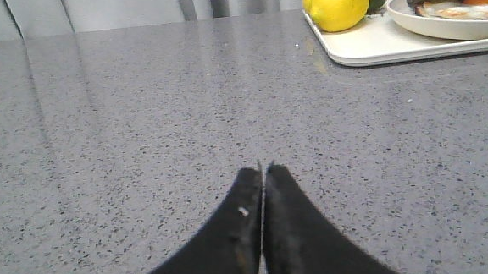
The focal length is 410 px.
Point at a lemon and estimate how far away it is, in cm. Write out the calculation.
Pixel: (339, 3)
Edges: (310, 5), (368, 5)
Apparent size = 368 − 310 = 58 px
Real size ≈ 7.5 cm
Depth = focal length × real size / apparent size = 410 × 7.5 / 58 = 53.0 cm
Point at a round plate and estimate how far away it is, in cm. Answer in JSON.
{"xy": [427, 26], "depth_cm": 44.8}
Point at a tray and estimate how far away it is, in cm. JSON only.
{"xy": [376, 41], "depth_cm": 48.5}
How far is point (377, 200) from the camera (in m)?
0.231
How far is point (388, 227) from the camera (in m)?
0.212
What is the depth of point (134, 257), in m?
0.214
